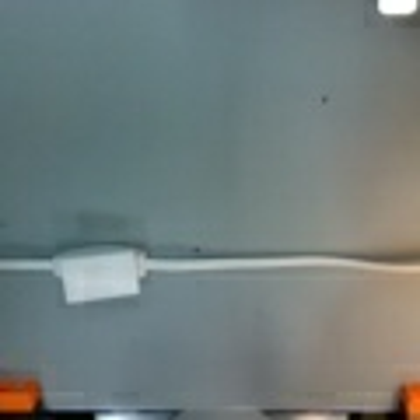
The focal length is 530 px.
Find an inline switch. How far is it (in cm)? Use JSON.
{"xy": [96, 274], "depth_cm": 32.5}
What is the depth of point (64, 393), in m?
0.39
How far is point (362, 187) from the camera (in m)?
0.33
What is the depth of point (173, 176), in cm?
32.9
